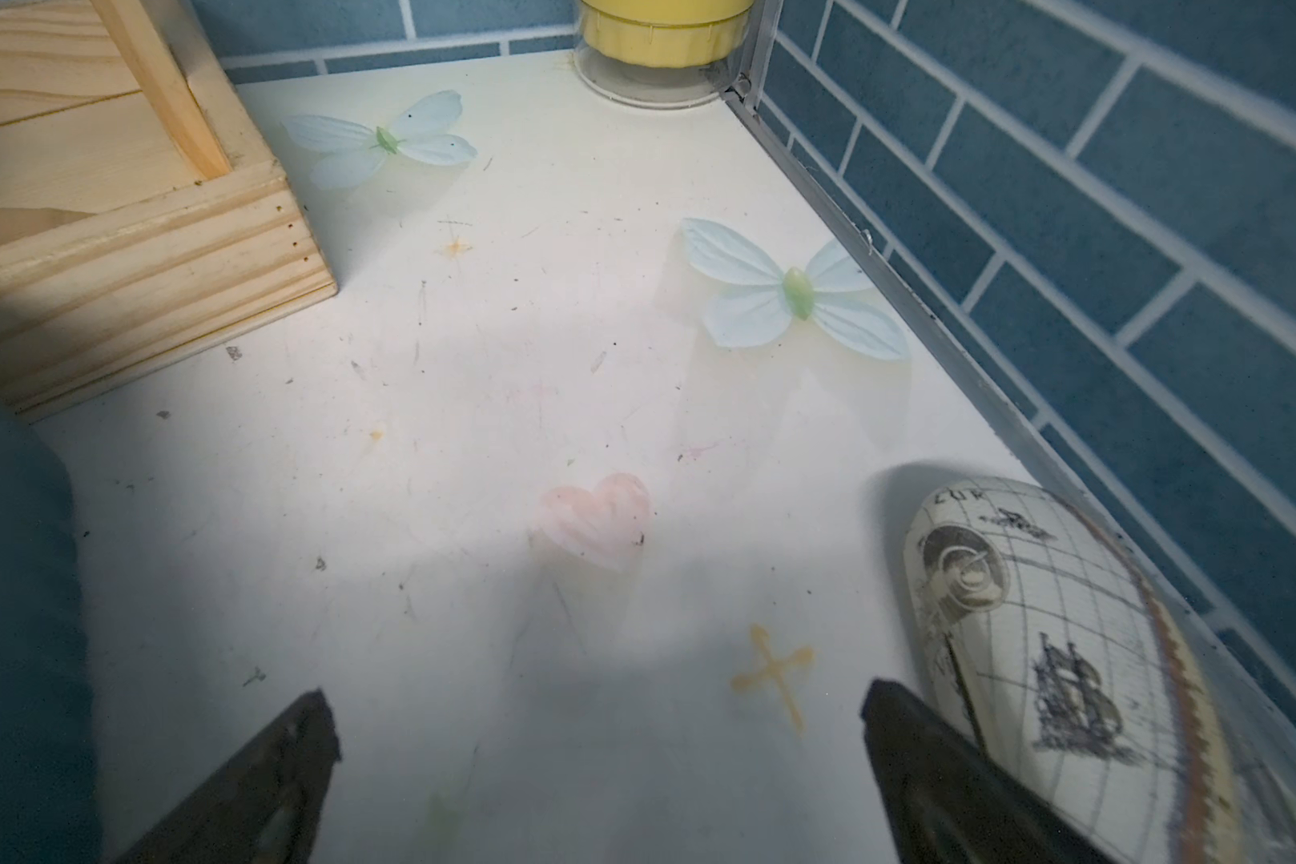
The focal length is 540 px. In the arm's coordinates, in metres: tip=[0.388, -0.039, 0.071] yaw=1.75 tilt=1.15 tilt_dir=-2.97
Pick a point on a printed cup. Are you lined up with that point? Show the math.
Printed cup: at (1057, 669)
Going straight down, the gripper lands at: (586, 762)
Offset right in the picture ~ 0.109 m
Offset up in the picture ~ 0.014 m
Picture right, in the arm's axes = (cos(yaw), sin(yaw)) = (cos(1.75), sin(1.75)) = (-0.178, 0.984)
Picture up, in the arm's axes = (-sin(yaw), cos(yaw)) = (-0.984, -0.178)
Move = offset right * picture right + offset up * picture up = 0.109 * (-0.178, 0.984) + 0.014 * (-0.984, -0.178) = (-0.033, 0.105) m
Target = tip + move = (0.388, -0.039) + (-0.033, 0.105) = (0.355, 0.066) m
Length of the move = sqrt((-0.033)**2 + 0.105**2) = 0.110 m
Lined up (within 0.02 m)? 0.110 >= 0.02, so no
